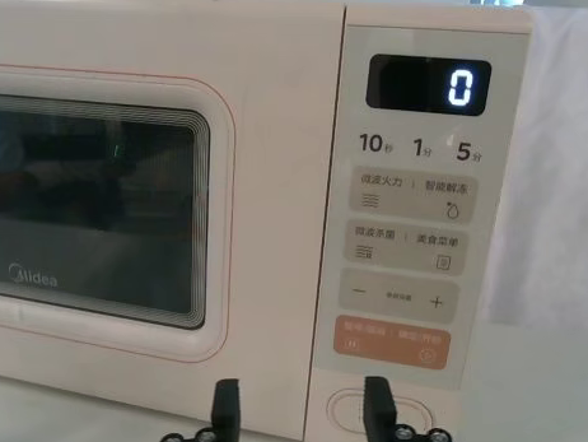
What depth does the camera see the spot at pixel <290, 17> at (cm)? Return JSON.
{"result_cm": 23.3}
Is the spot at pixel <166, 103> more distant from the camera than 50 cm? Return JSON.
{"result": false}
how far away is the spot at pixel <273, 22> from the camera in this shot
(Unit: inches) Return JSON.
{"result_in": 9.2}
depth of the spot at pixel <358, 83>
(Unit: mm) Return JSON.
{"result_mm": 234}
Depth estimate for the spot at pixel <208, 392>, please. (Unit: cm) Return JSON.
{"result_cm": 29.8}
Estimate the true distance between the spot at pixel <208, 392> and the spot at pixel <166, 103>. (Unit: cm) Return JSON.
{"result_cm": 16.9}
